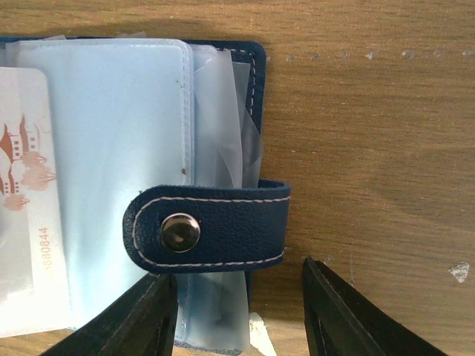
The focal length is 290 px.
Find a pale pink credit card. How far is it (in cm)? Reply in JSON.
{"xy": [33, 282], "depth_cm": 9.1}
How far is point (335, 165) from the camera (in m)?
0.090
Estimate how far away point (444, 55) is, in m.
0.082
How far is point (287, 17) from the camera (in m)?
0.085
